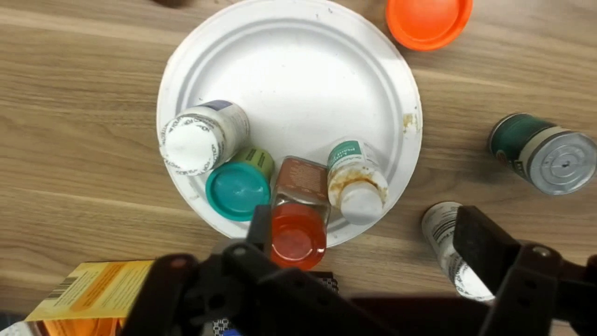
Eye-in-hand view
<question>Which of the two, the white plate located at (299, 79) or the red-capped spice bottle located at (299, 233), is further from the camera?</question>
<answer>the white plate</answer>
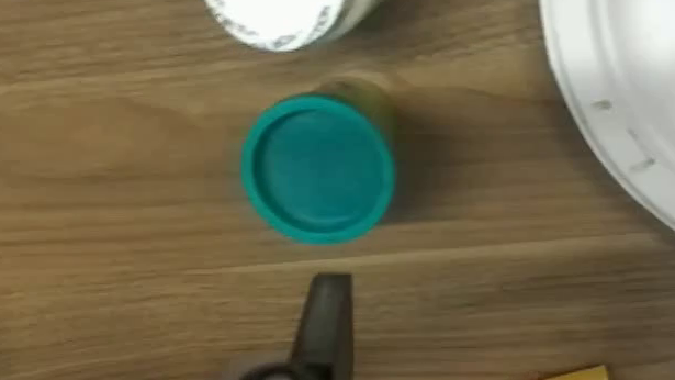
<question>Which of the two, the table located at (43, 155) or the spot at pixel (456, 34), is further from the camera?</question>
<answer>the table located at (43, 155)</answer>
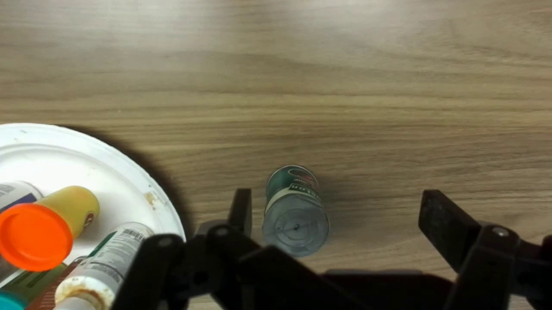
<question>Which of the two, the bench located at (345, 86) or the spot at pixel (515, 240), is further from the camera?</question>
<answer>the bench located at (345, 86)</answer>
